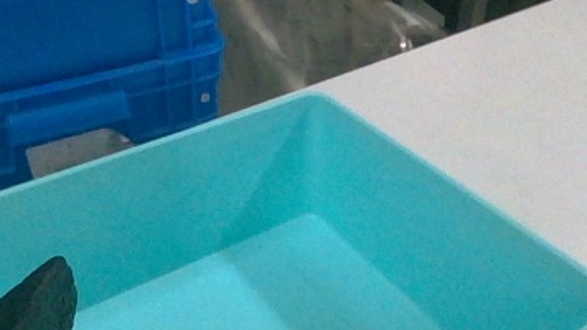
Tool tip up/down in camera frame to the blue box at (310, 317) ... down
